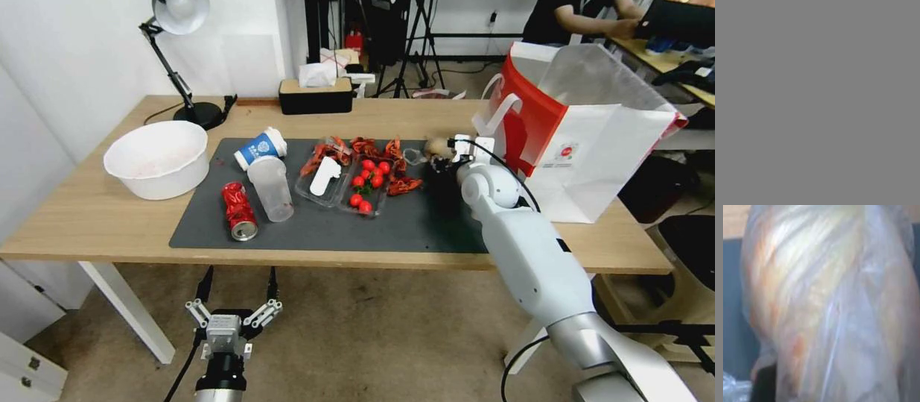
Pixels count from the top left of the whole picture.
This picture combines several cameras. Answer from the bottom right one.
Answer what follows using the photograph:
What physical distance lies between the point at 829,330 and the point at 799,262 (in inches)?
0.88

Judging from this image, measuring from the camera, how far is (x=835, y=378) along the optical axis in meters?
0.08

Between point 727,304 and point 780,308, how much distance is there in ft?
0.27

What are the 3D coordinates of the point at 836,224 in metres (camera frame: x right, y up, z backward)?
(0.005, 0.018, -0.101)

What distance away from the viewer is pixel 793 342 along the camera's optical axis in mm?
87

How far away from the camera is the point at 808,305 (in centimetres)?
9.0

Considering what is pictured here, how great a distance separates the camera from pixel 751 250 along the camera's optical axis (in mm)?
113

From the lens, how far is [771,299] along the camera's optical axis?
0.333ft

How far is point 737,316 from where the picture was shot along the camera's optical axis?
0.534 feet

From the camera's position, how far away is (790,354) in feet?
0.28

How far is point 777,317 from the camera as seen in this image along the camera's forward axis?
98 millimetres

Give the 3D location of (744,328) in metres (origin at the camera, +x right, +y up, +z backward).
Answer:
(-0.039, -0.010, -0.157)
